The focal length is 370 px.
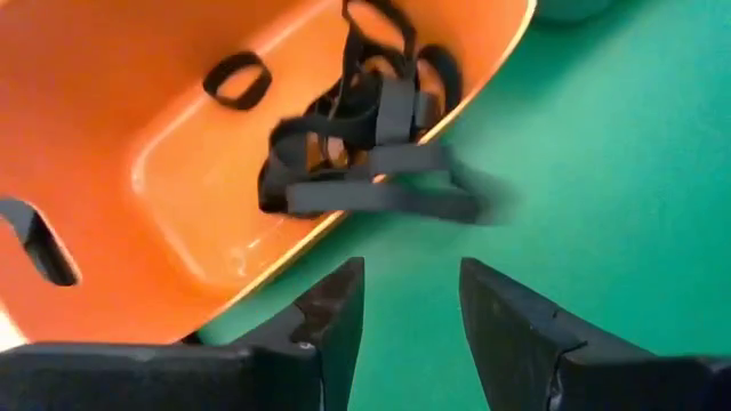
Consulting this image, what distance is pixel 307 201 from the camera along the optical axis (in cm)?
19.7

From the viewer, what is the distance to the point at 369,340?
0.832 feet

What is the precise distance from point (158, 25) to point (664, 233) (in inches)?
14.36

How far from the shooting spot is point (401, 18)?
0.27m

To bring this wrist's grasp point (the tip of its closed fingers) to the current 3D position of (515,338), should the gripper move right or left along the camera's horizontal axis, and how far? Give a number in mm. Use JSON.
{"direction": "right", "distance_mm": 17}

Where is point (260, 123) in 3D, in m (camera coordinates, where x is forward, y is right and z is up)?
(0.279, -0.081, 0.065)

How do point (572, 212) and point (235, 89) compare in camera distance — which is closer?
point (572, 212)

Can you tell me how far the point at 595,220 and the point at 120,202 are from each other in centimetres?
33.3

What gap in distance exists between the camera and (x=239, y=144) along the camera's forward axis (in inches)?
10.96

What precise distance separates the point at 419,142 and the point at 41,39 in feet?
0.70

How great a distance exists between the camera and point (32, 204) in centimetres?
19.4

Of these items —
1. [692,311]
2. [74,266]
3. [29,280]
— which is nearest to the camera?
[29,280]

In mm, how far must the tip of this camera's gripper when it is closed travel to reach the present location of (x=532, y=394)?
52

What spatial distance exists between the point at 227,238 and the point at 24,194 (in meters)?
0.11

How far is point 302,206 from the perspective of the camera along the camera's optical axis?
0.20m

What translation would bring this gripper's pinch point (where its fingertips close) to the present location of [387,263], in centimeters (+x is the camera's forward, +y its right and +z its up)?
(15.1, 0.3, -1.9)

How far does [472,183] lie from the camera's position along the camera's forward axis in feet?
0.87

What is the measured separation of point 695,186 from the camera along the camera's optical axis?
253 mm

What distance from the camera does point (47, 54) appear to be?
206 mm

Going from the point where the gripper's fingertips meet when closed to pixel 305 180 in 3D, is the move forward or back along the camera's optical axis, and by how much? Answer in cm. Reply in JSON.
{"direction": "forward", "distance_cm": 12.1}

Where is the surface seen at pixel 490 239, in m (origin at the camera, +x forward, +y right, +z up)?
(0.258, 0.085, -0.021)

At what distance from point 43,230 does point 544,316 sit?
0.777ft

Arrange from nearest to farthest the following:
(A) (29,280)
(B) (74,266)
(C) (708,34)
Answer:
(A) (29,280) < (B) (74,266) < (C) (708,34)

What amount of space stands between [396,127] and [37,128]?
0.680 ft

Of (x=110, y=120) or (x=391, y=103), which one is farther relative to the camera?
(x=110, y=120)

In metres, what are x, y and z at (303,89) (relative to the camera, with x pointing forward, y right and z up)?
(0.281, -0.050, 0.091)

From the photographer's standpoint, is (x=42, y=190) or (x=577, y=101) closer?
(x=42, y=190)
